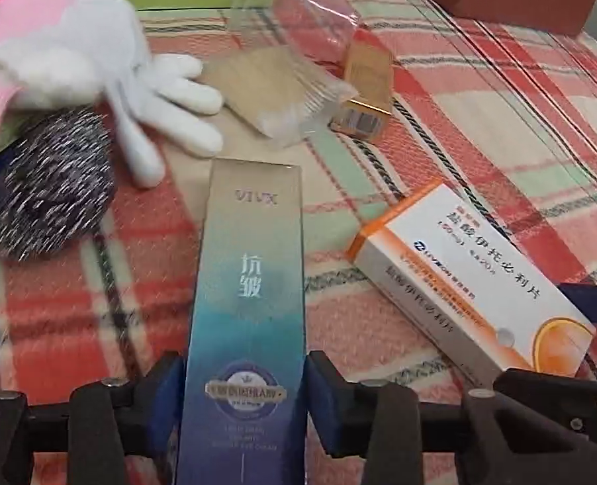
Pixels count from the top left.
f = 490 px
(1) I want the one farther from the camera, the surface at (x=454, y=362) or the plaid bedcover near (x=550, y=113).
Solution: the plaid bedcover near (x=550, y=113)
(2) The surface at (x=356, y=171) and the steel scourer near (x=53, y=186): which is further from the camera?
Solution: the surface at (x=356, y=171)
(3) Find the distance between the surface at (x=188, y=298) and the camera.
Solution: 184 mm
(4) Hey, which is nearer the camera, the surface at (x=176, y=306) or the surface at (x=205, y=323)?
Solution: the surface at (x=205, y=323)
